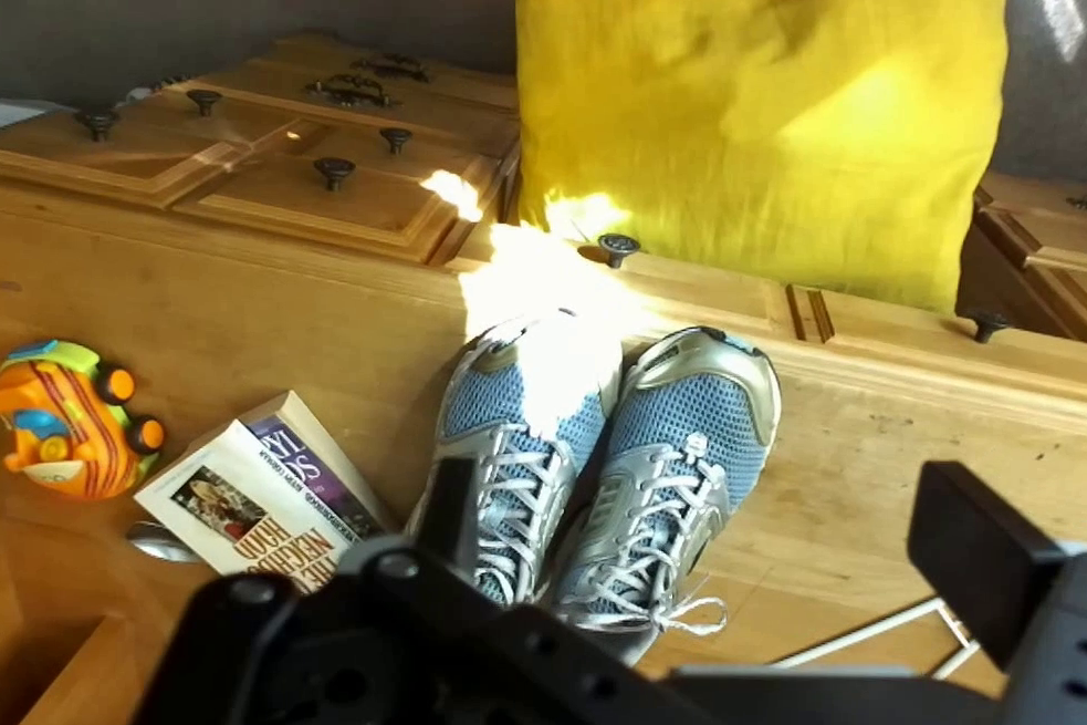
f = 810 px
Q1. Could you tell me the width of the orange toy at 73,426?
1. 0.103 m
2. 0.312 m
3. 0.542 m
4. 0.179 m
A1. 1

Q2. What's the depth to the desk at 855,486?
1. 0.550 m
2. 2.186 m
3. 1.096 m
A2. 1

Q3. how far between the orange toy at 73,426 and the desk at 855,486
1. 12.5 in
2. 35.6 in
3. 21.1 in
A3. 3

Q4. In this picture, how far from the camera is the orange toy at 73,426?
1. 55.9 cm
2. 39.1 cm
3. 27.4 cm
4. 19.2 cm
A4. 1

